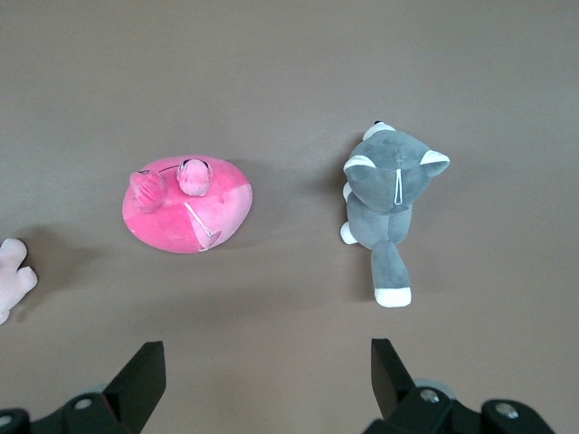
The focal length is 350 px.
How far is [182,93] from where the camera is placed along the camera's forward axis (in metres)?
0.594

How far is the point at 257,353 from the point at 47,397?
39.3cm

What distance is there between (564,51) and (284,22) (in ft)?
1.580

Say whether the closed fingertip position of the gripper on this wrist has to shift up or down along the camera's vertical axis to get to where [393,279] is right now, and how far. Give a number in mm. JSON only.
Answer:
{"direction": "down", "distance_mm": 29}

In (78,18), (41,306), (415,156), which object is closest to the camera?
(415,156)

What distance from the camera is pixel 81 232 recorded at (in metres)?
0.611

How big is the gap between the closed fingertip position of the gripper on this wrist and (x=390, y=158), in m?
0.353

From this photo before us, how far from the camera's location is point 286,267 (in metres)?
0.620

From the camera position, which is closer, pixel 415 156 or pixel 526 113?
pixel 415 156

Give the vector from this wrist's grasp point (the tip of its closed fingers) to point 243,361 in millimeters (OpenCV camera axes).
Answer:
(-76, 199, 469)

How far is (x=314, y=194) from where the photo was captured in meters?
0.611

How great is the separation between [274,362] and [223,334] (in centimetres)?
10.6

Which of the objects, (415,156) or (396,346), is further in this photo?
(396,346)

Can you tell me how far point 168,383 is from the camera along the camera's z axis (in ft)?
2.082

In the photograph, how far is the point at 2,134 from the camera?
0.596 metres

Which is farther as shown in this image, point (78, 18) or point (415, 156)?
point (78, 18)

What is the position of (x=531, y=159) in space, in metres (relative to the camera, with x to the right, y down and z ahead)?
(0.421, -0.103, 0.609)

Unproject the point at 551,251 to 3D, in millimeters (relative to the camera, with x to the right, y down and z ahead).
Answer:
(466, 60, 622)

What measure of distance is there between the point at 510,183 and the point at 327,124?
34.1 centimetres

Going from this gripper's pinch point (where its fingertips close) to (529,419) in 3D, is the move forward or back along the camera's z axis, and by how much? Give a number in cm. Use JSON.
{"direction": "back", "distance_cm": 7.2}

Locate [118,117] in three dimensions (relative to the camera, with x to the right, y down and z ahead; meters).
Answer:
(-0.298, -0.174, 0.596)

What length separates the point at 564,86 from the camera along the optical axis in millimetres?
599

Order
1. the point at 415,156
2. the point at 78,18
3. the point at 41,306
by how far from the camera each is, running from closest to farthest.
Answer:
the point at 415,156
the point at 78,18
the point at 41,306

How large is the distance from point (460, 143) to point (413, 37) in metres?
0.198

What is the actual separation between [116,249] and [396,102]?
552mm

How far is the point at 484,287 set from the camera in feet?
2.055

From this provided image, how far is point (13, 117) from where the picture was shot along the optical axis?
0.595 m
